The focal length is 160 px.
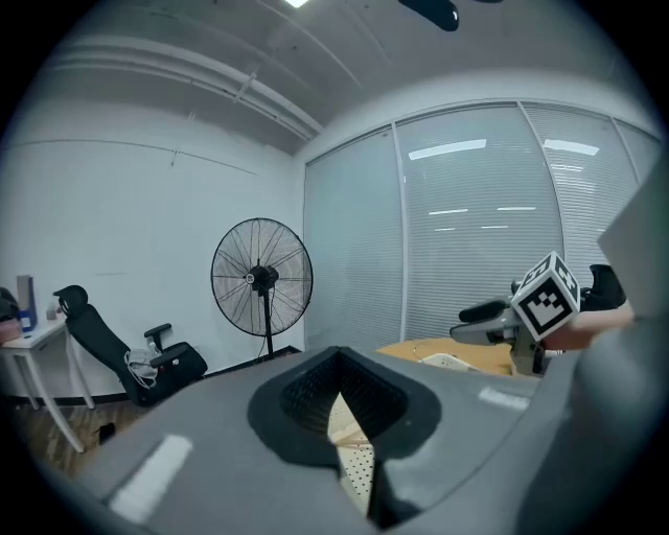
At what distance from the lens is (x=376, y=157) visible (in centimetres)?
109.8

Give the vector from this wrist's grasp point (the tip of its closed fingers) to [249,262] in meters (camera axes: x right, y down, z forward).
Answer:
(-0.555, -0.092, 0.821)

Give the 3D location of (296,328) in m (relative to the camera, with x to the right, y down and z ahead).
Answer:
(-0.444, 0.682, 1.704)

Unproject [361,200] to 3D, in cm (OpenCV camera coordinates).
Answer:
(20.7, -55.5, 120.4)

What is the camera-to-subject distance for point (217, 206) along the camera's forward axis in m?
1.14

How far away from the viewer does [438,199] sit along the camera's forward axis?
866 mm

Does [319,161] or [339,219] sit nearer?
[339,219]

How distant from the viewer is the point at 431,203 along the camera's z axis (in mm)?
897

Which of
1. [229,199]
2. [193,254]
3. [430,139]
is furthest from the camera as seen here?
[229,199]

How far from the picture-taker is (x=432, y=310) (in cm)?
91.8

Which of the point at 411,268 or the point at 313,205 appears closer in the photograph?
the point at 411,268

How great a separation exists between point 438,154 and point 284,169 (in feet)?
5.17

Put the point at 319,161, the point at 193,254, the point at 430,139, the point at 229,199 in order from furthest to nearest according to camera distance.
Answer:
the point at 319,161
the point at 229,199
the point at 193,254
the point at 430,139

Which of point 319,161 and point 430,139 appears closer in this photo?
point 430,139

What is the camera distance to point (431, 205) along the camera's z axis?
898 mm

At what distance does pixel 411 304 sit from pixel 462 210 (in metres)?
0.69

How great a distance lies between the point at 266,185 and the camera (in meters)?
1.48

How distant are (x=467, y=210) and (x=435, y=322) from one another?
0.74 m

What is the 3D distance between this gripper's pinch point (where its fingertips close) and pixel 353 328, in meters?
1.26

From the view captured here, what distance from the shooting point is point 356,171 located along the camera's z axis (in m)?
1.21

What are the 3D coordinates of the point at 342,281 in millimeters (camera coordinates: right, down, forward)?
(58, 109, 1335)

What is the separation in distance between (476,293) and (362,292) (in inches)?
30.97

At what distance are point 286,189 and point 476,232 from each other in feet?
5.94

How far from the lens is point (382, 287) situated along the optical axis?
1126 millimetres

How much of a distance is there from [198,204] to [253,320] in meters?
1.06

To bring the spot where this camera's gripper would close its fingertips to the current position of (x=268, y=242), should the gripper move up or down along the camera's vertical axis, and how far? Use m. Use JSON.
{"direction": "up", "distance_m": 0.219}

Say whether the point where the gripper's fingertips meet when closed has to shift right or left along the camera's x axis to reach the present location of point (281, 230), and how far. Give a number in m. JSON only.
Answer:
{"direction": "left", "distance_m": 0.344}
